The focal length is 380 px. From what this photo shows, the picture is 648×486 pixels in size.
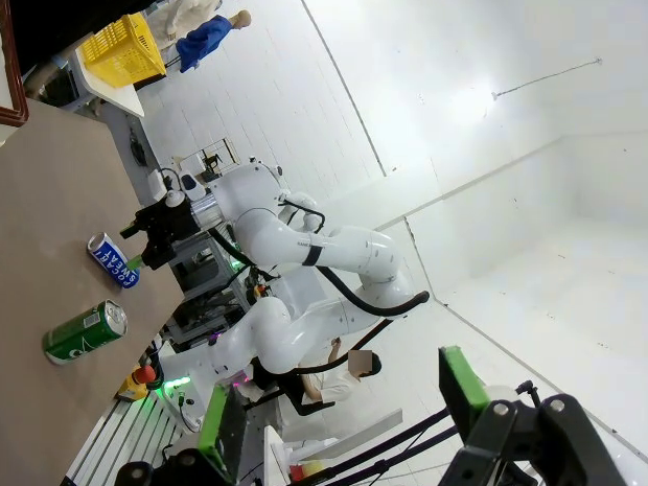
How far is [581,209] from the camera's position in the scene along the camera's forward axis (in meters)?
4.415

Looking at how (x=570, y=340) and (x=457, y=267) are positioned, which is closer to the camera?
(x=570, y=340)

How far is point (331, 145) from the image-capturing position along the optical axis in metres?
4.379

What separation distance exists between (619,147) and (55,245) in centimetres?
479.7

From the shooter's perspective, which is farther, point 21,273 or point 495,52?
point 495,52

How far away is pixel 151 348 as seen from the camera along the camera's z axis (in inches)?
37.83

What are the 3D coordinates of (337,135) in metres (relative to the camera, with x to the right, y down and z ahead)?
(0.151, -1.278, 4.358)

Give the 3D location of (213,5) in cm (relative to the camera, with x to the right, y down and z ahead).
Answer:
(-77.9, -167.5, 222.7)

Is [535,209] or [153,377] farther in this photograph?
[535,209]

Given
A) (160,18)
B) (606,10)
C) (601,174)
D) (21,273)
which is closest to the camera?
(21,273)

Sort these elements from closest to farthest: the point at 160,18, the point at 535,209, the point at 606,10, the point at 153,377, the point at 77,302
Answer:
the point at 77,302 < the point at 153,377 < the point at 160,18 < the point at 606,10 < the point at 535,209

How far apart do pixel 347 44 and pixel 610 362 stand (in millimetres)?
4182

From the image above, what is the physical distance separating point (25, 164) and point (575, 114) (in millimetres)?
5129

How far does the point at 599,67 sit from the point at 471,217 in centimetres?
252.9

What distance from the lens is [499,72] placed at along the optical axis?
4.244m

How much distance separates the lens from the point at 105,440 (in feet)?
1.997

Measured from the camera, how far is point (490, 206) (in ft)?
15.155

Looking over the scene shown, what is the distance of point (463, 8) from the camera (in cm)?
403.5

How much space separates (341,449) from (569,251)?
13.121 feet

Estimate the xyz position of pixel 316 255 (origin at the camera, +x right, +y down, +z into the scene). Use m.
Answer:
(-0.016, 0.025, 0.751)

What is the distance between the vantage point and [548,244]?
4.380 metres

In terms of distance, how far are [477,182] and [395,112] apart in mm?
1376

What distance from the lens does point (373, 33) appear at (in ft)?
13.412
